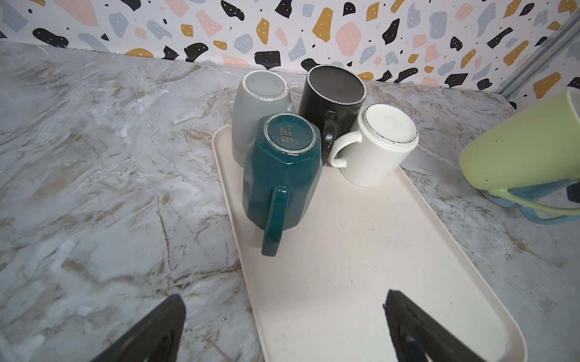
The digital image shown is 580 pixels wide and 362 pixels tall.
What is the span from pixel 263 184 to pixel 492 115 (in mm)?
600

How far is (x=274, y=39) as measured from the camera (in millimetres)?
416

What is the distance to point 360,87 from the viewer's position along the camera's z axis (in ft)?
0.85

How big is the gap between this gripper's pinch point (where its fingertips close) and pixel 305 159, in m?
0.10

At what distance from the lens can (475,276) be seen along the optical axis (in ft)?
0.83

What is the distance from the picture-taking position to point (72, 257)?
202mm

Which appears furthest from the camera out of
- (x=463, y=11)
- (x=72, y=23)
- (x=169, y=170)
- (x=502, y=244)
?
(x=463, y=11)

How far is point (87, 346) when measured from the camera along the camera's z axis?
17.1 centimetres

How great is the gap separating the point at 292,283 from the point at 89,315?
18.8cm

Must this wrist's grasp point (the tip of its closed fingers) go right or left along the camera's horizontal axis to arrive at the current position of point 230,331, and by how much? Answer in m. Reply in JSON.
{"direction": "left", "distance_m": 0.053}

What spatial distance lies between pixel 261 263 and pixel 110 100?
0.33 m

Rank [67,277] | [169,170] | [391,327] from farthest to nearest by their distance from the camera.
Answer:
[169,170]
[67,277]
[391,327]

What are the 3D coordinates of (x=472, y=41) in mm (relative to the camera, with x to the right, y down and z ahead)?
(420, -312, 460)

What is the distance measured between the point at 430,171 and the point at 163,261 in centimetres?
40.6

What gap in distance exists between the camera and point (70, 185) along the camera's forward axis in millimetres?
238

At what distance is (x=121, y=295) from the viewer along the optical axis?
0.633ft

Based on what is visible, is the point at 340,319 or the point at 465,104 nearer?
the point at 340,319

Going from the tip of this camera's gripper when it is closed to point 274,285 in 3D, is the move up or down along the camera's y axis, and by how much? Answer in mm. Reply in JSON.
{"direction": "down", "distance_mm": 45}

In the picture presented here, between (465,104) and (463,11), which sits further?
(465,104)

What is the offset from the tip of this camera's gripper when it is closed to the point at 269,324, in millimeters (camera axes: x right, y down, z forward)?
(-17, 73, 102)

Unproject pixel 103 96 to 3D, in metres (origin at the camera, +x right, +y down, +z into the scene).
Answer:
(-0.286, -0.136, 0.317)

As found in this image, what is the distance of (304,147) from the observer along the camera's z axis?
6.62 inches

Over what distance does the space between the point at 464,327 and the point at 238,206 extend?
0.29 m

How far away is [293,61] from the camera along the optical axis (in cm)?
45.4

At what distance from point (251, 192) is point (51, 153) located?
269mm

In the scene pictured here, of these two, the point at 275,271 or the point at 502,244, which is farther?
the point at 502,244

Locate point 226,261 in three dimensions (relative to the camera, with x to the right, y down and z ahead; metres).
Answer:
(-0.065, 0.074, 0.221)
